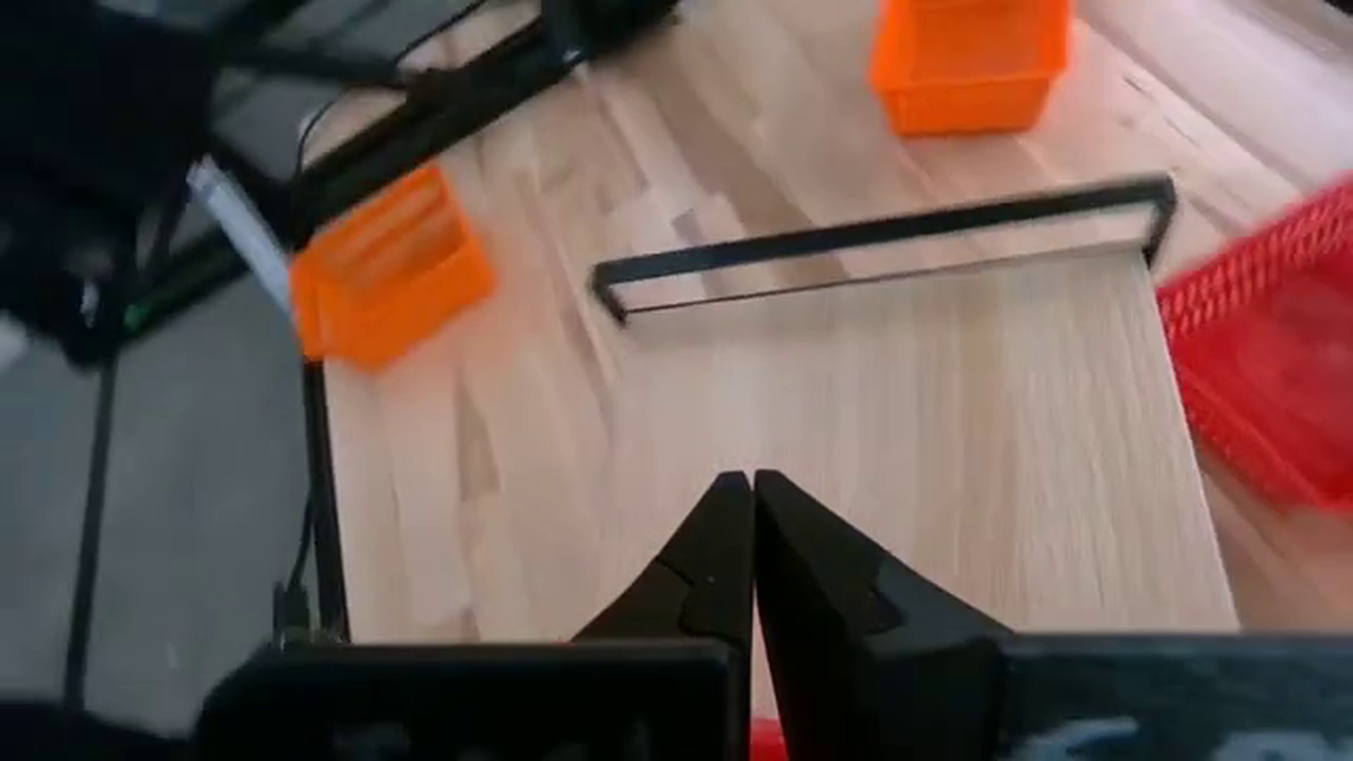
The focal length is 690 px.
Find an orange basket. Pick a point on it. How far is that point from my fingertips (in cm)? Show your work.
Where the fingertips would meet: pixel (756, 499), depth ≈ 10.9 cm
Orange basket: pixel (392, 271), depth ≈ 57.8 cm
Ahead = object depth - fingertip depth = 57.8 - 10.9 = 46.9 cm
Right of the fingertips ≈ -26.1 cm
Down from the fingertips ≈ -11.2 cm
Distance = √(ahead² + right² + down²) = √(46.9² + (-26.1)² + (-11.2)²) = 54.8 cm
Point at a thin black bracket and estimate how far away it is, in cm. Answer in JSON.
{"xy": [1138, 191], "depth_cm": 21.0}
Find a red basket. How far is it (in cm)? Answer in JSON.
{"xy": [1256, 309], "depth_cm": 35.0}
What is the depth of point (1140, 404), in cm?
21.5
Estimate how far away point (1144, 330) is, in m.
0.224
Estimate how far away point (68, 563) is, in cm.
184.4
